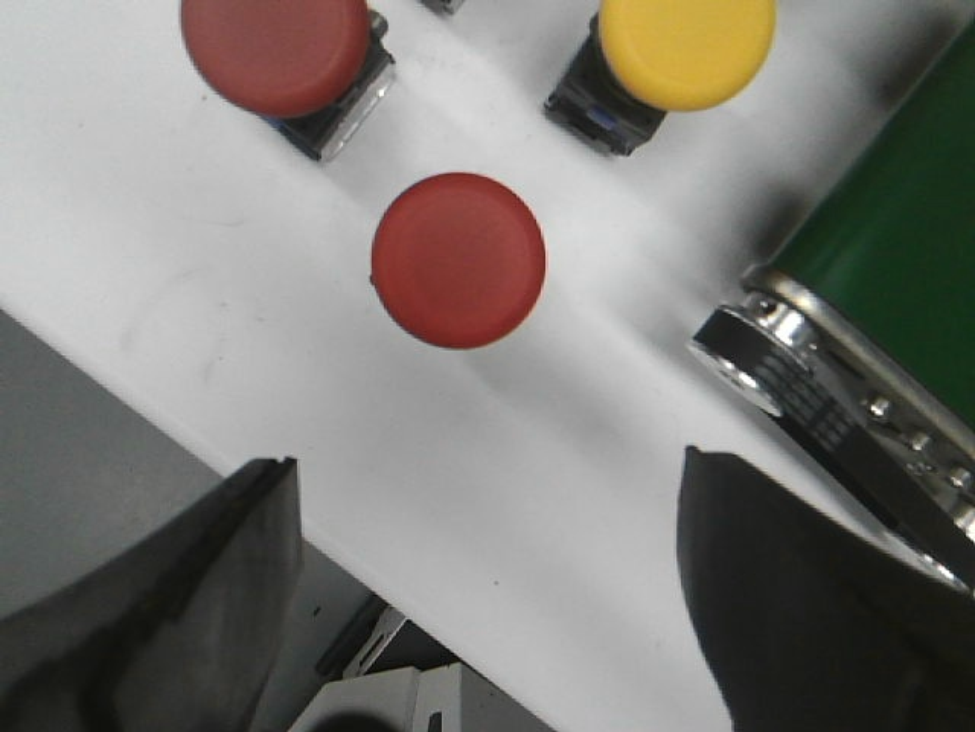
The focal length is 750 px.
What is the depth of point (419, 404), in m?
0.240
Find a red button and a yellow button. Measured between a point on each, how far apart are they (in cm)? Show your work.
Red button: pixel (459, 247), depth: about 16.2 cm
Yellow button: pixel (681, 54), depth: about 16.2 cm
Offset across the image: about 6.3 cm
Depth offset = 16.2 - 16.2 = 0.0 cm
Straight-line distance = sqrt(offset across the image^2 + depth offset^2) = sqrt(6.3^2 + 0.0^2) = 6.3 cm
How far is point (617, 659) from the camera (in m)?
0.255
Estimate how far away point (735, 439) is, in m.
0.249
